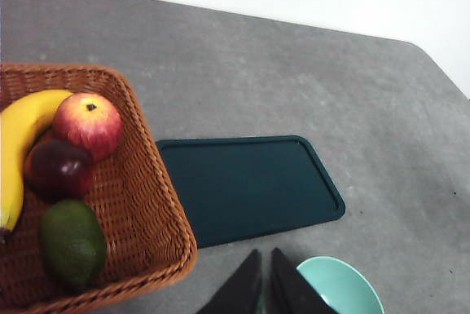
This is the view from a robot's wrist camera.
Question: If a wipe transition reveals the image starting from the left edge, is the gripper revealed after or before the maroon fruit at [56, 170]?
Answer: after

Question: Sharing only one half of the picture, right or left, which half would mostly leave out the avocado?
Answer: right

